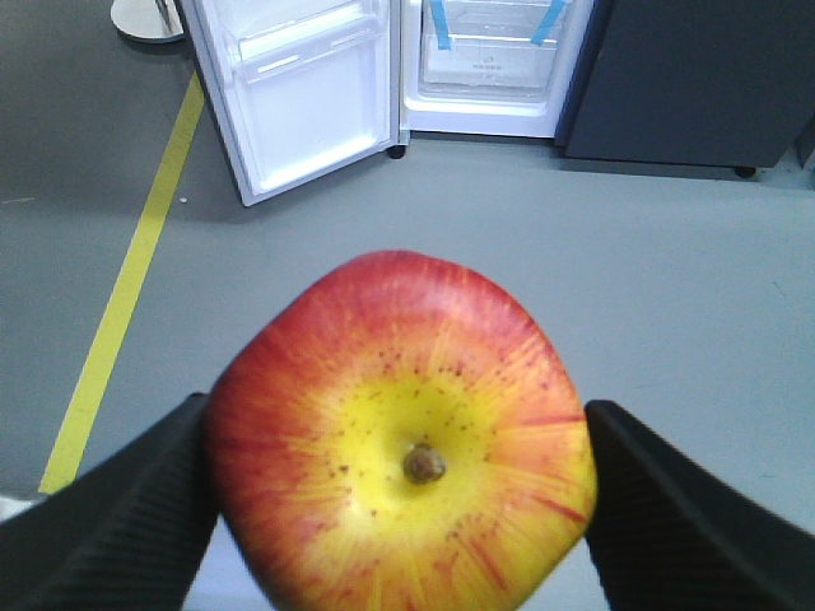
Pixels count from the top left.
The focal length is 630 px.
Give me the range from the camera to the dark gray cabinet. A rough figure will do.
about 125 cm
